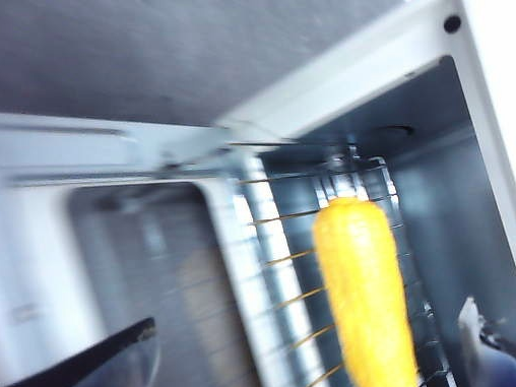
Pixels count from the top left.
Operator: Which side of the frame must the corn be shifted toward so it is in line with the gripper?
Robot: Left.
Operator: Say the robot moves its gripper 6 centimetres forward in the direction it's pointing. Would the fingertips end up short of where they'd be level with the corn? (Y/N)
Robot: Y.
